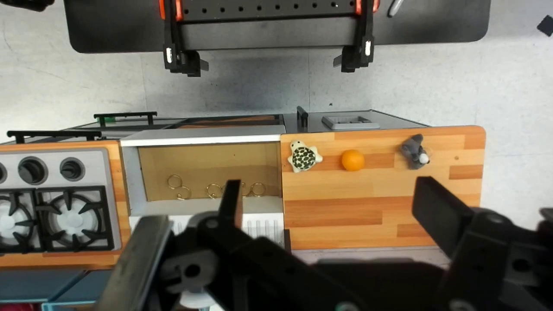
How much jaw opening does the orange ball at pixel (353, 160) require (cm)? 4.5 centimeters or so.
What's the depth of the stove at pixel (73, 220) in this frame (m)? I'd say 0.658 meters.
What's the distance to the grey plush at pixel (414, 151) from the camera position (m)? It's about 0.596 meters away.
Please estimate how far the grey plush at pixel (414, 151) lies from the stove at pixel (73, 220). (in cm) Somewhere around 69.9 centimeters.
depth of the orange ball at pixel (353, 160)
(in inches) 24.0 inches, roughly.
